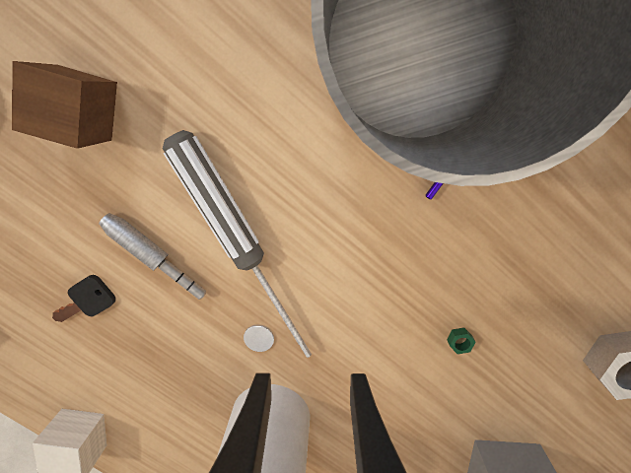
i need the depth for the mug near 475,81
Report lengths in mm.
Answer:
~183mm
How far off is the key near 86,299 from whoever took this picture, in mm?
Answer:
~234mm
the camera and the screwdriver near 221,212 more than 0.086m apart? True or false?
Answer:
true
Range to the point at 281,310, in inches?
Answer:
~8.8in
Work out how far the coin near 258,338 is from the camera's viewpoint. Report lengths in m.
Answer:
~0.240m
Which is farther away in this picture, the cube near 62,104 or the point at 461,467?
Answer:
the point at 461,467
